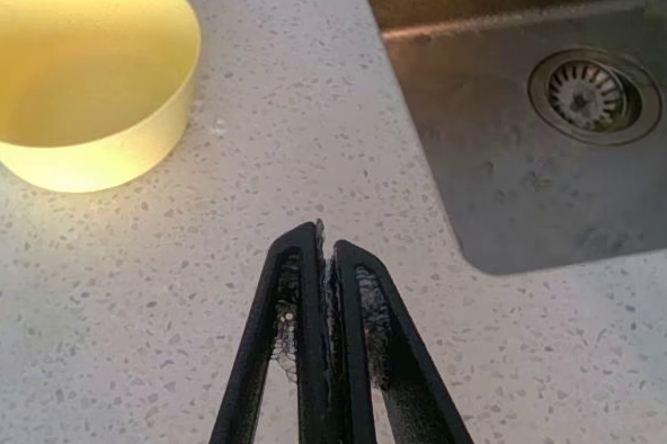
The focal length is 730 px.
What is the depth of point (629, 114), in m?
0.64
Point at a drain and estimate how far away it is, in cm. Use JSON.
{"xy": [594, 95], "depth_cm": 65.5}
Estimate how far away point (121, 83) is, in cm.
38.2
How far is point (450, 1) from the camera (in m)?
0.68
